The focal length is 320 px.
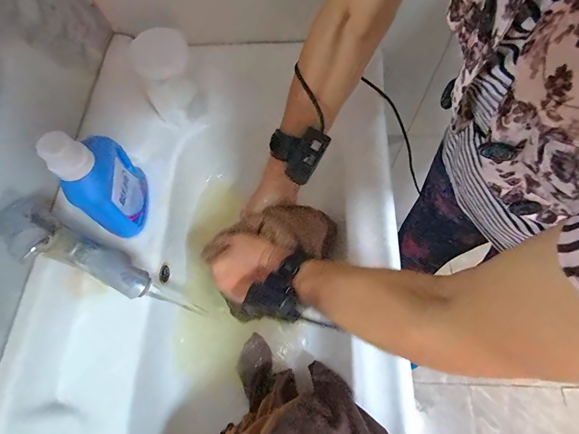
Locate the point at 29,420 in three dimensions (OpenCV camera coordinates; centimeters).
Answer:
(-30.3, 23.7, 37.4)

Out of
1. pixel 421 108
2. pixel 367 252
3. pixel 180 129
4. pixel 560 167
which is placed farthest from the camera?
pixel 421 108

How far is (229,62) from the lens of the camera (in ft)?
1.880

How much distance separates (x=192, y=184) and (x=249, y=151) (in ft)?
0.431

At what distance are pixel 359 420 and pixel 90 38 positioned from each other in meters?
0.684

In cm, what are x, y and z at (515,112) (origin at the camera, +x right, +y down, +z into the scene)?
(14.1, -6.5, 20.0)

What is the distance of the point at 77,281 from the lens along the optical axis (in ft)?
1.467

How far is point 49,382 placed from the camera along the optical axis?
0.401 meters

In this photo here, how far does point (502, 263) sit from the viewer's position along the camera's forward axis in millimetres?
192

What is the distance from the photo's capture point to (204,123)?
58.4 cm

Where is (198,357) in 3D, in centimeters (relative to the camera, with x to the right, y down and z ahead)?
(-14.3, 21.9, 50.1)

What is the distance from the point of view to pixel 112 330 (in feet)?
1.524

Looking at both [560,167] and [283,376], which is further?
[283,376]

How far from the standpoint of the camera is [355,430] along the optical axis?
361 mm

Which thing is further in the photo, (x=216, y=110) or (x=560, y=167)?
(x=216, y=110)

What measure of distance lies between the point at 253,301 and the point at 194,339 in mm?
200

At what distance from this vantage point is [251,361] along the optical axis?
48.7cm

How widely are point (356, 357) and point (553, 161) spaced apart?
321 mm

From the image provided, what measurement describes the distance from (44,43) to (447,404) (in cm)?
140.6

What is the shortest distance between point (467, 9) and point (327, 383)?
42.5cm

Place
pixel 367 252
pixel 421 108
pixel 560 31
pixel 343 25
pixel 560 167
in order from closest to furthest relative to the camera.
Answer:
pixel 560 31 → pixel 560 167 → pixel 343 25 → pixel 367 252 → pixel 421 108

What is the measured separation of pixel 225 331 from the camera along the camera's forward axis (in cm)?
52.8

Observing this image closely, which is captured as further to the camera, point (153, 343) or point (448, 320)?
point (153, 343)
